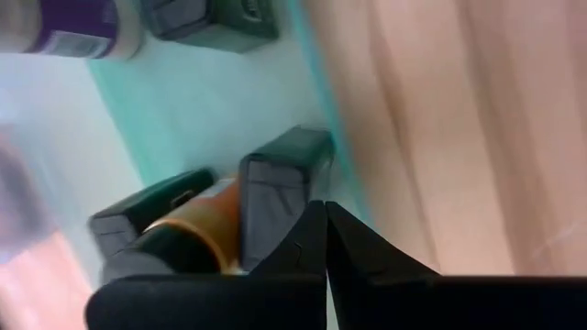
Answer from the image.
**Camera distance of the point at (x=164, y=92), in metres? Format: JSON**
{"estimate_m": 0.214}

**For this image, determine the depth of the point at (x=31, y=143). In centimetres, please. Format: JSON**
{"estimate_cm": 26.3}

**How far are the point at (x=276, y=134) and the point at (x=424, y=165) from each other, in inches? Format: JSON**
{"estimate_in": 3.8}

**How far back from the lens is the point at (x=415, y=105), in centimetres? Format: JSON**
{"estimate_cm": 17.4}

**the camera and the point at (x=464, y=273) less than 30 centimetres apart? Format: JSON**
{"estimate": true}

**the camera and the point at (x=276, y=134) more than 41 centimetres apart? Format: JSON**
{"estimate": false}

